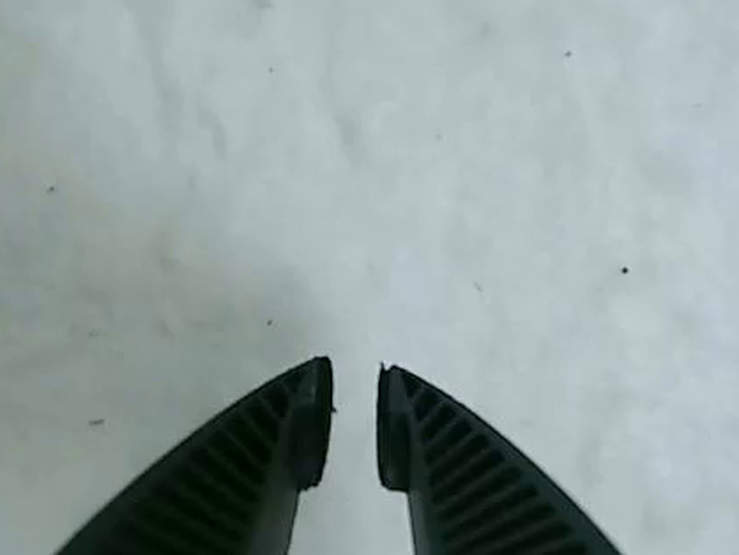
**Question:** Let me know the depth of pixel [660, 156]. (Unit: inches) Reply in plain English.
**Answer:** About 5.7 in.

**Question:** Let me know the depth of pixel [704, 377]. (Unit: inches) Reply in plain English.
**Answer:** About 5.8 in.

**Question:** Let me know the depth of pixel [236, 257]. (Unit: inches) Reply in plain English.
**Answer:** About 5.7 in.

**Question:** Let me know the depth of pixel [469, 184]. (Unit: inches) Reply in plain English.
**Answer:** About 5.7 in.

